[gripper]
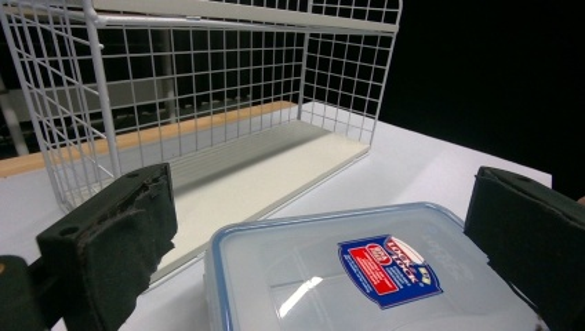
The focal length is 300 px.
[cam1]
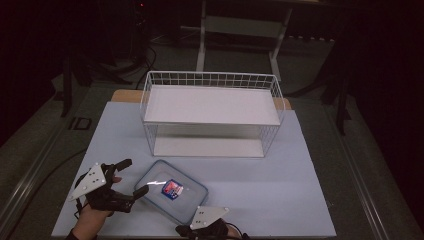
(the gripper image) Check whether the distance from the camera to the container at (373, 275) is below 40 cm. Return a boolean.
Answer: True
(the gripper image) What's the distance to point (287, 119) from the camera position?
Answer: 59.4 cm.
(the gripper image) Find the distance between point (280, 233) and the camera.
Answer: 19.8 cm.
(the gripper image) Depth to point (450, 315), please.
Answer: 15.4 cm.
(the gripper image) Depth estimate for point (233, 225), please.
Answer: 19.8 cm.
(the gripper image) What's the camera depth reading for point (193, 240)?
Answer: 26.3 cm.
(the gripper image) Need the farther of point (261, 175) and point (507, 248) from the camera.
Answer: Point (261, 175).
